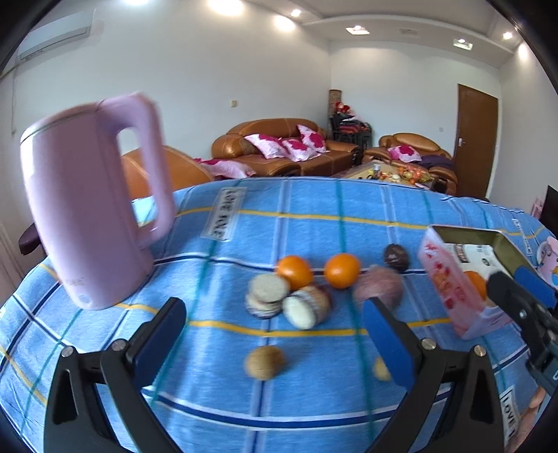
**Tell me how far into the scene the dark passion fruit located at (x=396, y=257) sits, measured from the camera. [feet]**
0.7ft

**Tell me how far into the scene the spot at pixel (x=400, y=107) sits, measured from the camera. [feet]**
9.4ft

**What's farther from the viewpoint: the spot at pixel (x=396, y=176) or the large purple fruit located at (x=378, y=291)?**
The spot at pixel (x=396, y=176)

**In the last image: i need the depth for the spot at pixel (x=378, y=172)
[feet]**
5.2ft

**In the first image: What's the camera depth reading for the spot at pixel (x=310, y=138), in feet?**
8.9ft

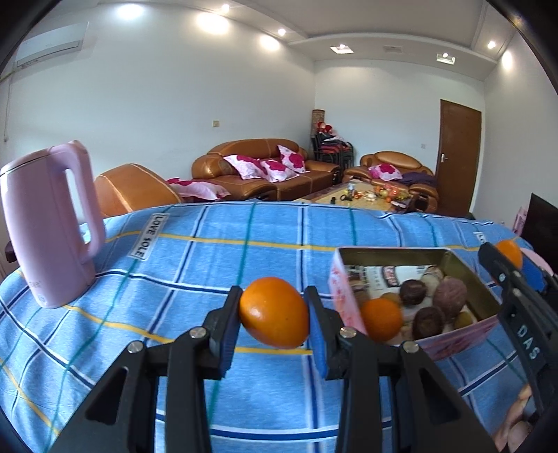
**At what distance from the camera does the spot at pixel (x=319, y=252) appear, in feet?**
1.0ft

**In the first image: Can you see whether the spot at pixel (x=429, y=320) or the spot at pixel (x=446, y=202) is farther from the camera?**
The spot at pixel (x=446, y=202)

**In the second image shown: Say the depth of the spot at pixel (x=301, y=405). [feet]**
0.4ft

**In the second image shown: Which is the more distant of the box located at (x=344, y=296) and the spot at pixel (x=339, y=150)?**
The spot at pixel (x=339, y=150)

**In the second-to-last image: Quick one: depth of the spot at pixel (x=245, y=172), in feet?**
4.4ft

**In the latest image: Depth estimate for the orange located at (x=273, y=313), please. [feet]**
0.3ft

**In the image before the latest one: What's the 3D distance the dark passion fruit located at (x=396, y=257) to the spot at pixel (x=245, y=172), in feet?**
4.1ft

